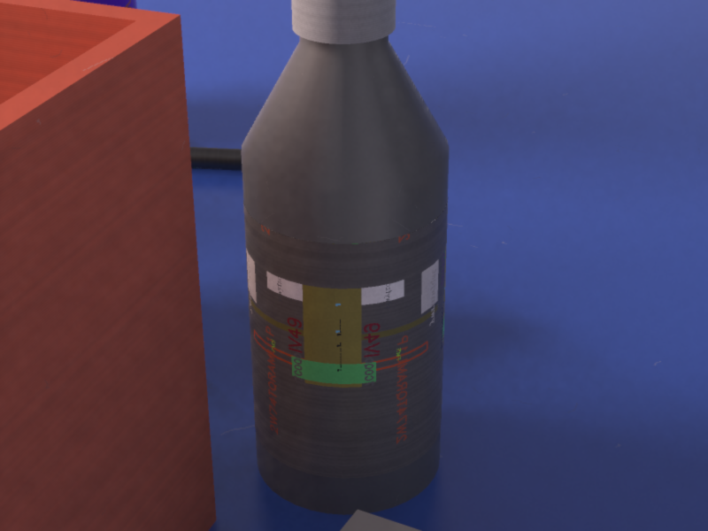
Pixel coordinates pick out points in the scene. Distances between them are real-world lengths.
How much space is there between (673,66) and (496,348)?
33.0cm

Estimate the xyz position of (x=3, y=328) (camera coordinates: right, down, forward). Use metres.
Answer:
(-0.079, 0.014, 0.307)

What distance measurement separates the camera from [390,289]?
40.5 cm

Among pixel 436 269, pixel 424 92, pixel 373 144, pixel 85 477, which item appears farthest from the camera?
pixel 424 92

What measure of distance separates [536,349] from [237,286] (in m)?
0.130

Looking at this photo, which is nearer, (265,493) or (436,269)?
(436,269)

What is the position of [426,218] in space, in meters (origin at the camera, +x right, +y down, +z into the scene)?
(0.021, -0.014, 0.403)

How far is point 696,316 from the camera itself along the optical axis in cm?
55.0

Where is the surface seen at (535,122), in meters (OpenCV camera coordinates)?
(0.097, -0.076, 0.724)

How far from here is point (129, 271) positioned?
0.357 meters

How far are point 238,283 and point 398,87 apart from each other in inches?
7.91

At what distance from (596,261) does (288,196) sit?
23.5 centimetres

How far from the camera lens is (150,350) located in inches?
14.83

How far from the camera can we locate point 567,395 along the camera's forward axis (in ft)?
1.646

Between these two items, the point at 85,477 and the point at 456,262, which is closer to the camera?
the point at 85,477

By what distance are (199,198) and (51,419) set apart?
32.0cm

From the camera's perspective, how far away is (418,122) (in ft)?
1.304

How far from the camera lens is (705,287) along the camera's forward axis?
22.45 inches

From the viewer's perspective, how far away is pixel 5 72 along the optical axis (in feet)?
1.242

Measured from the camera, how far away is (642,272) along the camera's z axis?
582 millimetres

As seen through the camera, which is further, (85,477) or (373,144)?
(373,144)

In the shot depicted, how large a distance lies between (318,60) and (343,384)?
100 millimetres

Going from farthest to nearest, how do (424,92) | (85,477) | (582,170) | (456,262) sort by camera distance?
(424,92) → (582,170) → (456,262) → (85,477)
